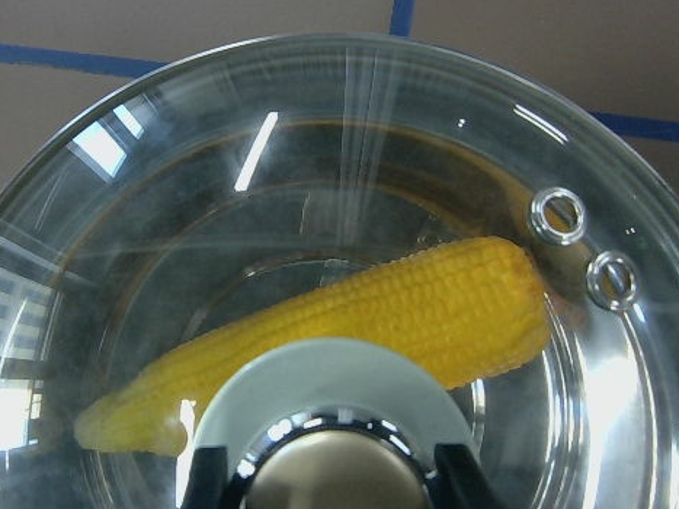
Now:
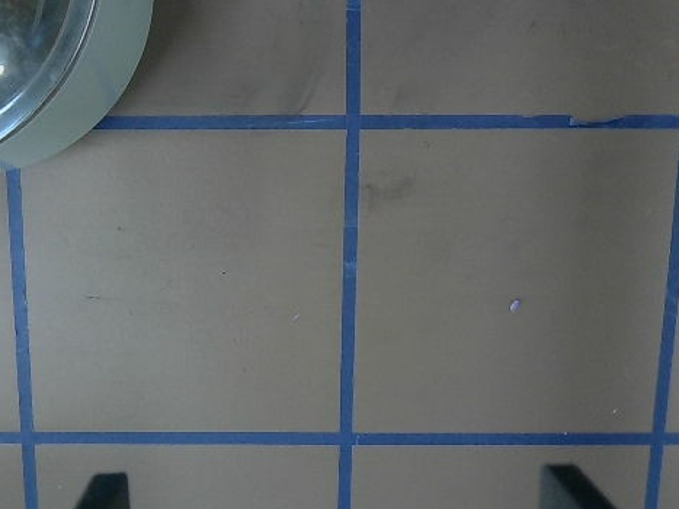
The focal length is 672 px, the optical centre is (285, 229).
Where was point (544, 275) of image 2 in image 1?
out of view
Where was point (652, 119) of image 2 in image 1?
out of view
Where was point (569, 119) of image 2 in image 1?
out of view
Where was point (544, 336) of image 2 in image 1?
out of view
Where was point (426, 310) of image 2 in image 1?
out of view
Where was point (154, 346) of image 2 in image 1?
out of view
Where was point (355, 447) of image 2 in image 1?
out of view
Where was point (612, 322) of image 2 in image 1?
out of view
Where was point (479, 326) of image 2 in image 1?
out of view
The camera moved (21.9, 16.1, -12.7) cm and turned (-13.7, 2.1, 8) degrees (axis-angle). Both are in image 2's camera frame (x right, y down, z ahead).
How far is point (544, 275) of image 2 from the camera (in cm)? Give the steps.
Same point in image 1: out of view, so can't triangulate
Depth by eye: about 48.8 cm
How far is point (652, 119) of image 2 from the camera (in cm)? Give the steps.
Same point in image 1: out of view, so can't triangulate
Depth by eye: about 46.9 cm
